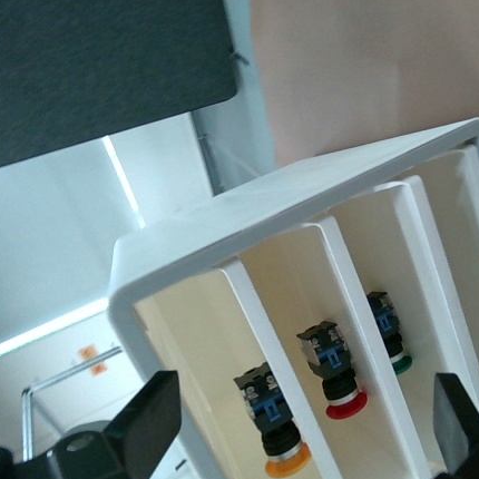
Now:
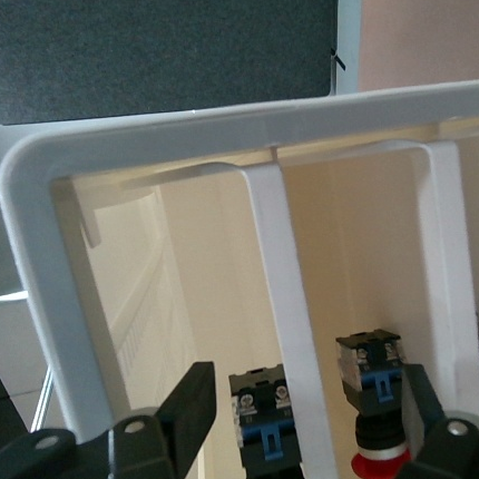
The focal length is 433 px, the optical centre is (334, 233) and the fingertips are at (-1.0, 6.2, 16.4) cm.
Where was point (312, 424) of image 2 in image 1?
[294, 394]
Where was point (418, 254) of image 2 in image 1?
[331, 277]
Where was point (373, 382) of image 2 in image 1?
[326, 357]
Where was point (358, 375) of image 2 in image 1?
[315, 355]
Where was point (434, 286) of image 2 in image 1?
[345, 295]
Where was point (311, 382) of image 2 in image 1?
[287, 368]
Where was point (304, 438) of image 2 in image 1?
[291, 403]
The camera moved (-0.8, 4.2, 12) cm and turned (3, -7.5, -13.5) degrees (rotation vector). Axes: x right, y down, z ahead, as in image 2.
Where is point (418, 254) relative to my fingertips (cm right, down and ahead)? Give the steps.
Match in image 1: (331, 277)
Lens distortion: small
Without the rotation = (331, 277) rotated by (-3, 7.5, 13.5) degrees = (375, 305)
Disparity in y = 305 - 254 = 51 px
Pixels from centre = 305 - 233 = 72 px
Depth = (focal length * move down - pixels from centre * move ahead) / disparity = (433 * 4.2 - 72 * 12) / 51 = (1818.6 - 864) / 51 = 954.6 / 51 = 18.7 cm
Right of the camera = (x - centre x) * depth / focal length = (418 - 334) * 18.7 / 433 = 3.6 cm
Down from the camera = (y - centre y) * depth / focal length = (254 - 233) * 18.7 / 433 = 0.9 cm
From the fingertips = (right, down, depth) - fingertips = (3.6, 0.9, 18.7) - (-1.0, 6.2, 16.4) = (4.6, -5.3, 2.3) cm
Between the fingers? no
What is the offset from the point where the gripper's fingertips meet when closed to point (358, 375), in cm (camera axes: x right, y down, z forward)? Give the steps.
Match in image 1: (315, 355)
Lens distortion: small
Without the rotation = (315, 355) rotated by (-3, 7.5, 13.5) degrees = (340, 378)
Disparity in x = 340 - 358 = -18 px
Pixels from centre = 340 - 334 = 6 px
Depth = (focal length * move right - pixels from centre * move ahead) / disparity = (433 * (-0.8) - 6 * 12) / (-18) = (-346.4 - 72) / (-18) = -418.4 / (-18) = 23.2 cm
Right of the camera = (x - centre x) * depth / focal length = (358 - 334) * 23.2 / 433 = 1.3 cm
Down from the camera = (y - centre y) * depth / focal length = (375 - 233) * 23.2 / 433 = 7.6 cm
From the fingertips = (right, down, depth) - fingertips = (1.3, 7.6, 23.2) - (-1.0, 6.2, 16.4) = (2.3, 1.4, 6.8) cm
Between the fingers? no
